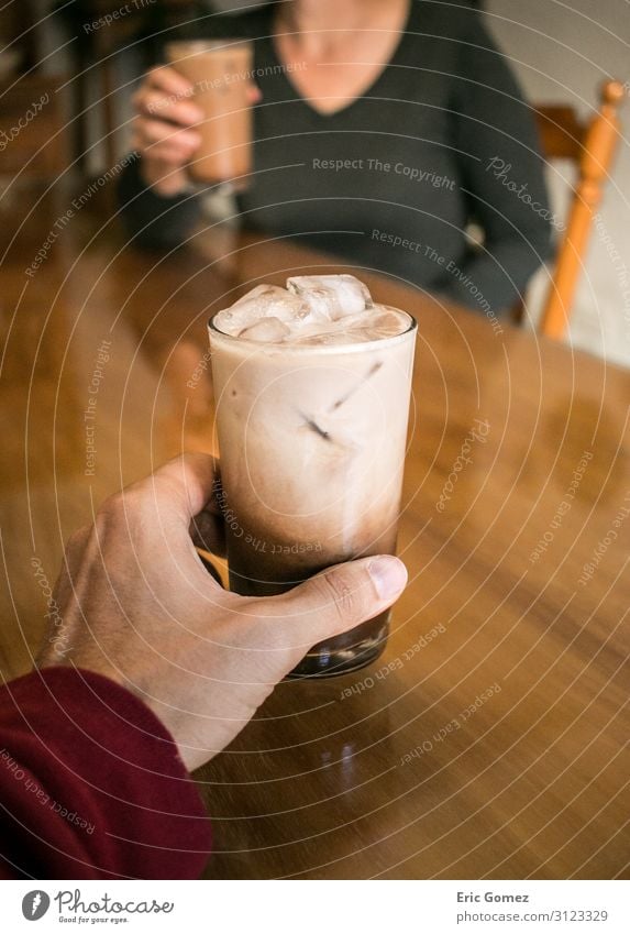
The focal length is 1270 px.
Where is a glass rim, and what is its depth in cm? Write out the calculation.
Pixel: (316, 348)
Opposite edges: (210, 337), (417, 328)
Span in the image = √((417 - 210)² + (337 - 328)²) = 207 px
Physical span ≈ 7.5 cm
Depth = focal length · physical span / span in the image = 1270 · 7.5 / 207 = 46.0 cm
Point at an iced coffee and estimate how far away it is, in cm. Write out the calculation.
Pixel: (312, 440)
Opposite edges: (309, 278), (312, 674)
Span in the image = √((312 - 309)² + (674 - 278)²) = 396 px
Physical span ≈ 15.4 cm
Depth = focal length · physical span / span in the image = 1270 · 15.4 / 396 = 49.4 cm
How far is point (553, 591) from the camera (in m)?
0.551
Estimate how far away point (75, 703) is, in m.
0.465
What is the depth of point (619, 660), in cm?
51.2
